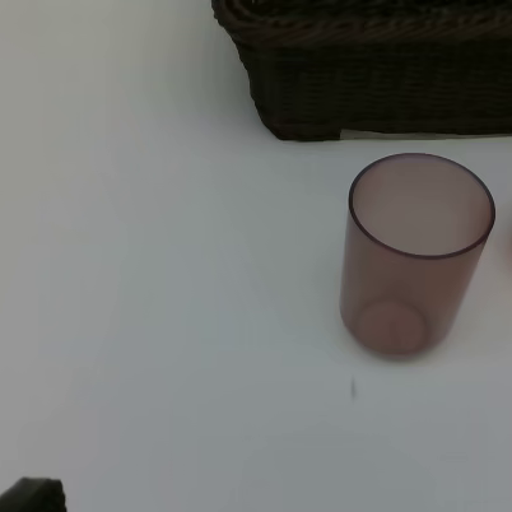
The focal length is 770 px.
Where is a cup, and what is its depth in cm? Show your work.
Pixel: (423, 213)
Opposite edges: (409, 354), (426, 155)
Apparent size = sqrt((426 - 409)^2 + (354 - 155)^2) = 200 px
Real size: about 10.7 cm
Distance = focal length * real size / apparent size = 770 * 10.7 / 200 = 41.2 cm
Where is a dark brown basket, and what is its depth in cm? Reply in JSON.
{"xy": [386, 66], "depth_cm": 47.2}
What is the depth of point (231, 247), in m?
0.477
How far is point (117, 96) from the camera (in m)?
0.555
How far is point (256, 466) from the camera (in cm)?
39.5
